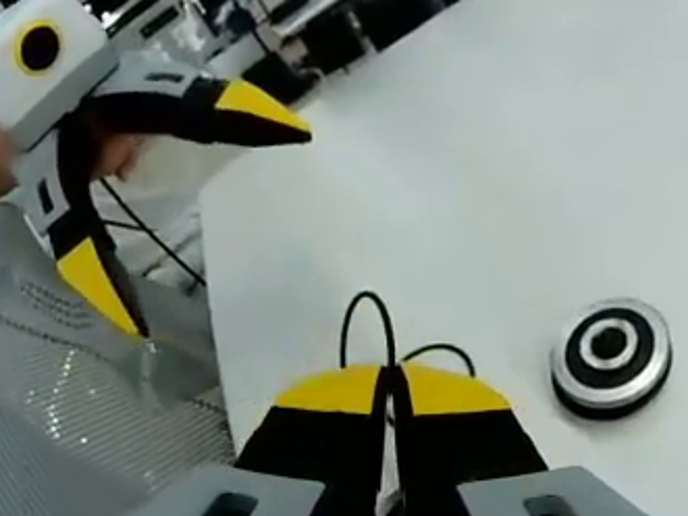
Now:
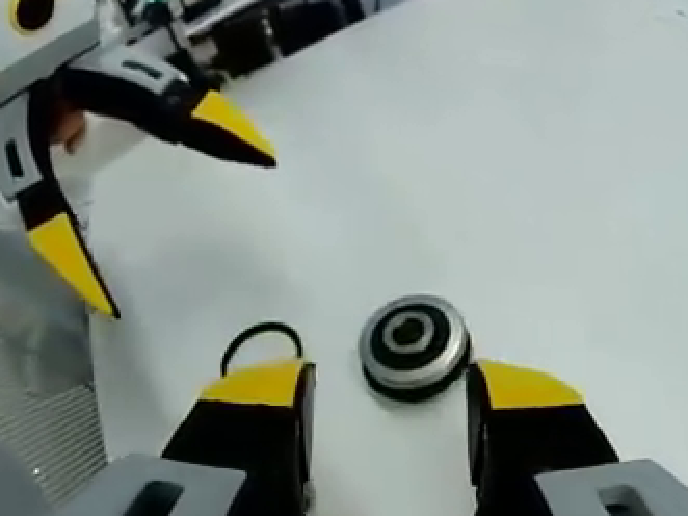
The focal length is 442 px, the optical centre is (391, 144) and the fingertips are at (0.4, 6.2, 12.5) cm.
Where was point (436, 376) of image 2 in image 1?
[640, 392]
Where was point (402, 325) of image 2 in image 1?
[601, 335]
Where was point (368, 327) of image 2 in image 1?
[562, 338]
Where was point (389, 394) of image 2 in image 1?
[585, 413]
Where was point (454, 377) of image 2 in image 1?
[654, 392]
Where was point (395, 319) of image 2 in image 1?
[594, 328]
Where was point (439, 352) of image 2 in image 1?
[643, 366]
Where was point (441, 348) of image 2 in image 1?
[645, 361]
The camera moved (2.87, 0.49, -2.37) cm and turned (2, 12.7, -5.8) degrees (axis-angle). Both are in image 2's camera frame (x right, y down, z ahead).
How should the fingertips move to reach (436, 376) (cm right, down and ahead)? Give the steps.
Match in image 1: (640, 392)
Lens distortion: too large to triangulate
Estimated depth: about 13.9 cm
Right of the camera: about 1.6 cm
Down from the camera: about 8.1 cm
From the fingertips = (right, down, depth) - fingertips = (1.6, 8.1, 13.9) - (0.4, 6.2, 12.5) = (1.2, 1.9, 1.4) cm
Would closing now pinch that exact spot? no
